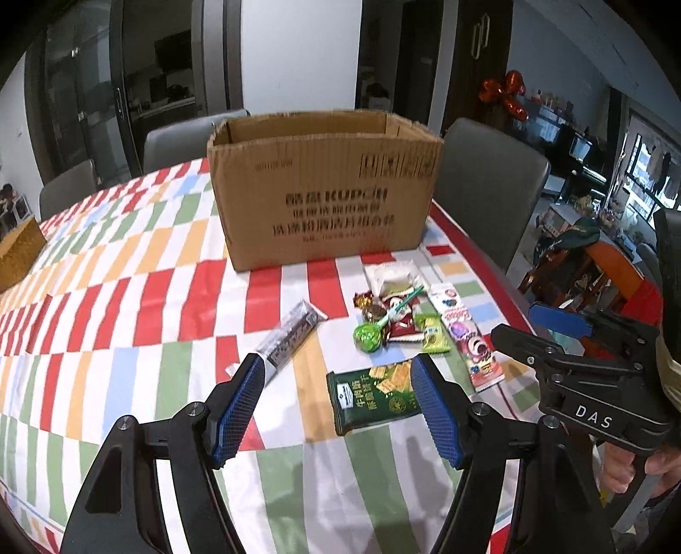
(1) What depth does the camera see the surface at (381, 115) at, in centimetres? Round it.
Solution: 31 centimetres.
(2) What depth does the camera see the surface at (267, 98) at, in centimetres? Round it.
Solution: 104 centimetres.
(3) What depth does the camera see the surface at (131, 411) at, in centimetres? Round it.
Solution: 17 centimetres.
(4) What depth does the camera see the surface at (143, 118) at, in centimetres? Round it.
Solution: 205 centimetres.
(5) What depth does the camera see the surface at (542, 268) at, in centimetres? Round it.
Solution: 39 centimetres.
(6) What depth does the camera see the surface at (369, 299) at, in centimetres? Round it.
Solution: 26 centimetres.
